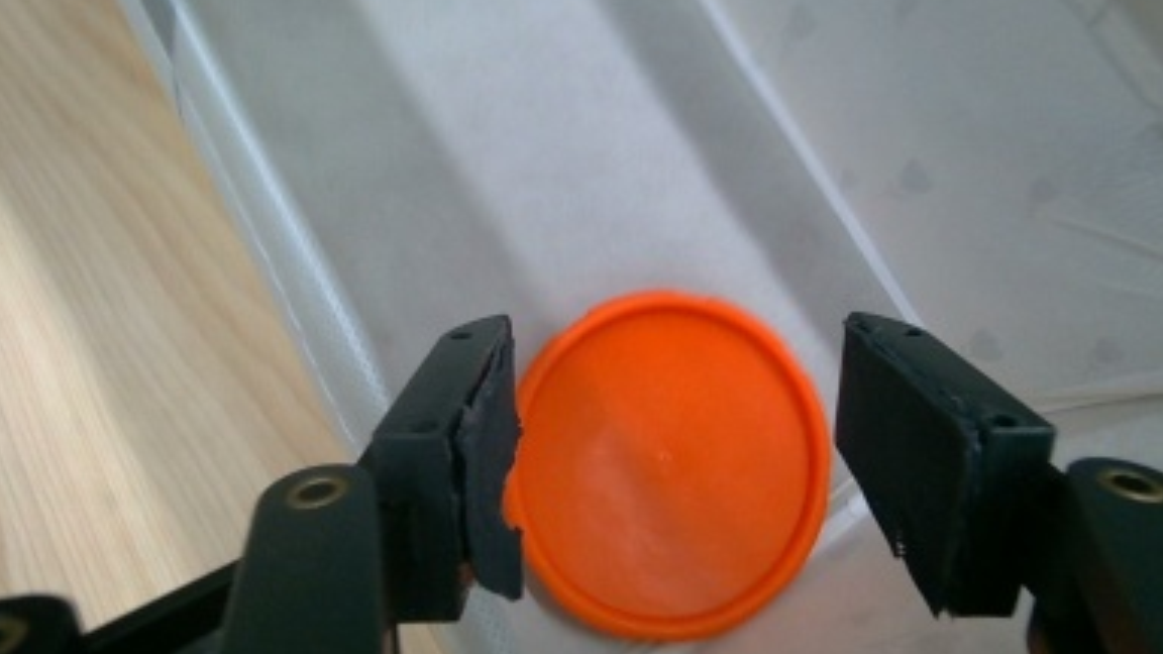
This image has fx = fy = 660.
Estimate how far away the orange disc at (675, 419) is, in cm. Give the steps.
Physical span ≈ 14.5 cm
Opposite edges: (650, 636), (689, 299)
Span in the image = sqrt((689 - 650)^2 + (636 - 299)^2) = 339 px
Distance from the camera = focal length * physical span / span in the image = 660 * 14.5 / 339 = 28.2 cm
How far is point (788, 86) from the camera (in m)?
0.369
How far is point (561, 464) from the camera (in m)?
0.279
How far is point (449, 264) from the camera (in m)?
0.306
